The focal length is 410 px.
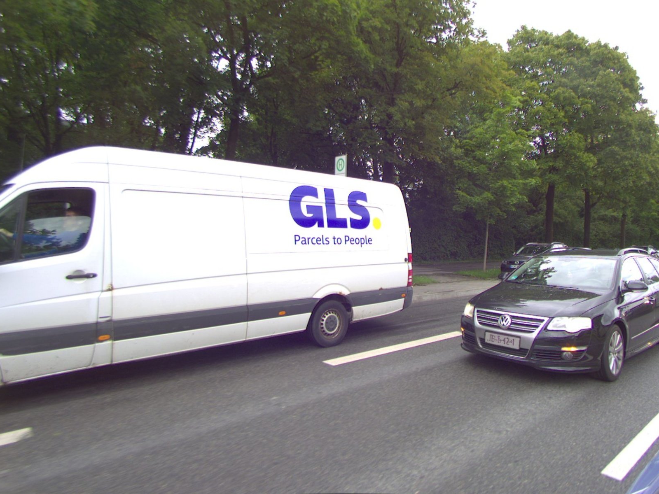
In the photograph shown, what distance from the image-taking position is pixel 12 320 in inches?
152

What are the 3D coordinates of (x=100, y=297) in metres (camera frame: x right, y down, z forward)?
(-2.33, 0.50, 4.30)

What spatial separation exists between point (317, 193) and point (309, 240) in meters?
0.71

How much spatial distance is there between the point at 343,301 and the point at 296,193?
68.7 inches

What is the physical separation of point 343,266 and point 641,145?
76.6ft

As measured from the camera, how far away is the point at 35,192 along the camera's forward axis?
4.04 meters

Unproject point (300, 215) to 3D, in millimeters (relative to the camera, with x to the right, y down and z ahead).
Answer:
(-401, -432, 5887)

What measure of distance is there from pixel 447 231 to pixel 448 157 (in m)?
7.25

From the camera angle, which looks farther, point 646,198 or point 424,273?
point 646,198

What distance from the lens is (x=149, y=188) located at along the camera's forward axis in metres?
4.69

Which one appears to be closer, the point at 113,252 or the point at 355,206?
the point at 113,252

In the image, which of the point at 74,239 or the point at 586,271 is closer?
the point at 74,239

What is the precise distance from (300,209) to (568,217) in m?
36.7

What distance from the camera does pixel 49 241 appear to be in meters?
4.18

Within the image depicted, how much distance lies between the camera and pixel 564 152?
21674mm

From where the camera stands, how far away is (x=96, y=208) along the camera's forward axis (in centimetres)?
458

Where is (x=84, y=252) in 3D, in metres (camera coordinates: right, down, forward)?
(-2.43, 0.05, 4.19)

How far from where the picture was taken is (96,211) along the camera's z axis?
4.62 metres

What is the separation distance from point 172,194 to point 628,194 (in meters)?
29.5

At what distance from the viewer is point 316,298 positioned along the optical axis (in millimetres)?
5912

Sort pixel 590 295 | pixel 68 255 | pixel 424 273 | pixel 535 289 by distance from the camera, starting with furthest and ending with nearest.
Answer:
1. pixel 424 273
2. pixel 535 289
3. pixel 590 295
4. pixel 68 255

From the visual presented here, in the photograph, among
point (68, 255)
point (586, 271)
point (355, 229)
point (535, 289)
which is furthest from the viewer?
point (586, 271)

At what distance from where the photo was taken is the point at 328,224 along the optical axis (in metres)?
6.16
